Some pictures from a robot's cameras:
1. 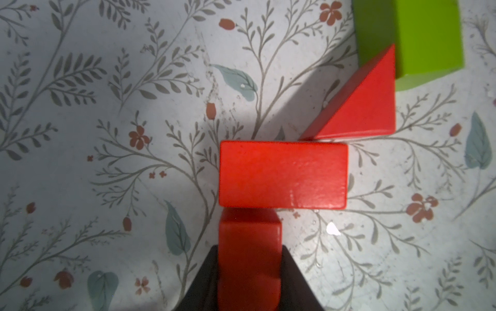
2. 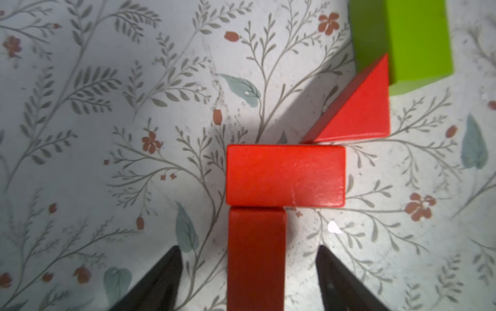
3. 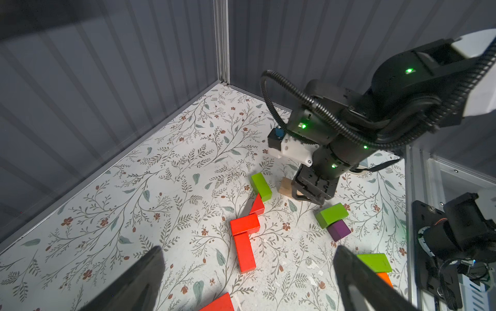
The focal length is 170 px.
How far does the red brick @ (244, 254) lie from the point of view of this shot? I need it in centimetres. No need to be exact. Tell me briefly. Looks like 33 centimeters.
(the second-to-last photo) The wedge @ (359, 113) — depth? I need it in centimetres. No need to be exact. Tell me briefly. The depth is 9 centimeters.
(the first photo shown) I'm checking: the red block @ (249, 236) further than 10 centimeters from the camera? no
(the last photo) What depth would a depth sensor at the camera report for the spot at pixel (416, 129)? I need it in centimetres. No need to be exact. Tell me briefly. Looks like 18 centimeters.
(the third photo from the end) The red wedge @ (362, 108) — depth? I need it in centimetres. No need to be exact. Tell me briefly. 8 centimeters or so.
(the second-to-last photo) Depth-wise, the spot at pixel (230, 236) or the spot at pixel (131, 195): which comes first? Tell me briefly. The spot at pixel (230, 236) is nearer.
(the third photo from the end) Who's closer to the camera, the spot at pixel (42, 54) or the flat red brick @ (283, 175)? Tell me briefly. The flat red brick @ (283, 175) sits closer.
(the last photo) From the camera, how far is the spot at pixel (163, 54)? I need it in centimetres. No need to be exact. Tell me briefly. Approximately 50 centimeters.
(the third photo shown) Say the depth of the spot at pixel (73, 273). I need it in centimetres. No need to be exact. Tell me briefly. Roughly 32 centimeters.
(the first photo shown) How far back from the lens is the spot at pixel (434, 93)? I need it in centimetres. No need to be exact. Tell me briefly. Close to 11 centimeters.
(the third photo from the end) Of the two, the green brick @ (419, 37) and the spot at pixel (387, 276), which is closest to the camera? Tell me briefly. Going with the green brick @ (419, 37).
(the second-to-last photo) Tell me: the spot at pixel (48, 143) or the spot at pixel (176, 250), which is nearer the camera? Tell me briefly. The spot at pixel (176, 250).
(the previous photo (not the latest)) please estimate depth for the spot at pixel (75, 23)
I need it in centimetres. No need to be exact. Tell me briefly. I'd estimate 12 centimeters.
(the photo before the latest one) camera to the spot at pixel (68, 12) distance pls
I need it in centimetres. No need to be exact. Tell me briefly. About 12 centimeters from the camera.
